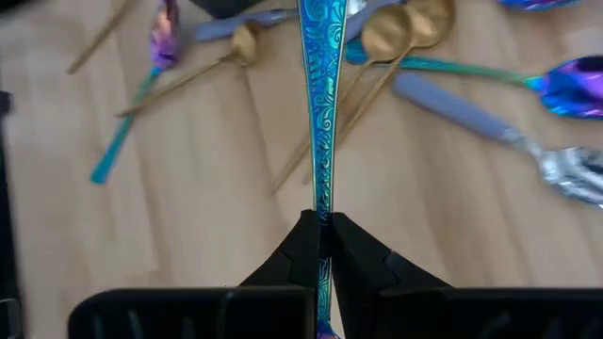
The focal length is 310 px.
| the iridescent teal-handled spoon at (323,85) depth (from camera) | 0.10 m |
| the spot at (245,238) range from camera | 0.27 m |
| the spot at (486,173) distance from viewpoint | 0.22 m |
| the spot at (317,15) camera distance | 0.09 m |
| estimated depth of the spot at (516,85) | 0.22 m |
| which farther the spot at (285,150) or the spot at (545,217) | the spot at (285,150) |
